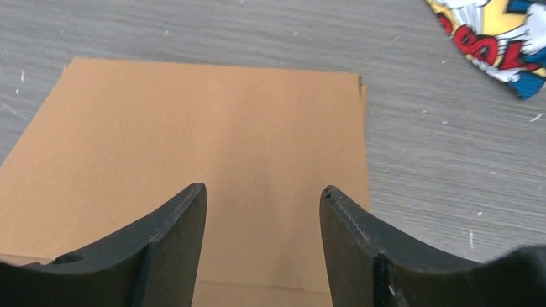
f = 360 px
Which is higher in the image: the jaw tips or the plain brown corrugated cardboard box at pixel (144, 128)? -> the plain brown corrugated cardboard box at pixel (144, 128)
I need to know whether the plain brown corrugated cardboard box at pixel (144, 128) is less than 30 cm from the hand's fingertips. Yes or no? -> yes
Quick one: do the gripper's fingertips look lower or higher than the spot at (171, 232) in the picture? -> higher
